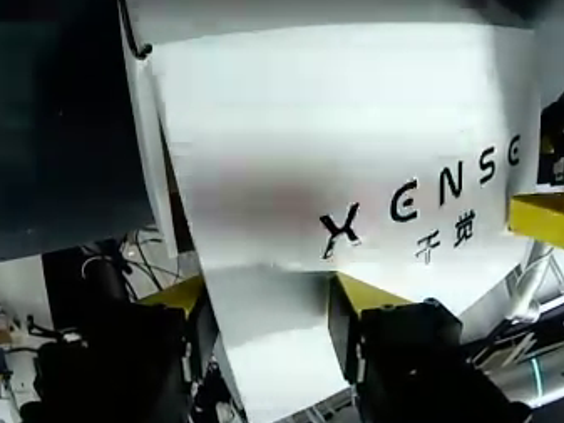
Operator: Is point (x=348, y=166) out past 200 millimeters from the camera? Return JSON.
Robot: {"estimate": false}
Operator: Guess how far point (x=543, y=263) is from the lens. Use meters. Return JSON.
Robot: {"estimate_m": 1.142}
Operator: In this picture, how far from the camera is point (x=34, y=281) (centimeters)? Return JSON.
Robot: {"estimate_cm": 189.8}
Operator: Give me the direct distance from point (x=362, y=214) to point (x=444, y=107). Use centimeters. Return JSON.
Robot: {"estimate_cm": 5.1}
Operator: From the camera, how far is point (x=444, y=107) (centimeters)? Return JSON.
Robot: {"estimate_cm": 11.9}
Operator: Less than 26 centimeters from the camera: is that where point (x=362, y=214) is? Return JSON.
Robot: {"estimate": true}
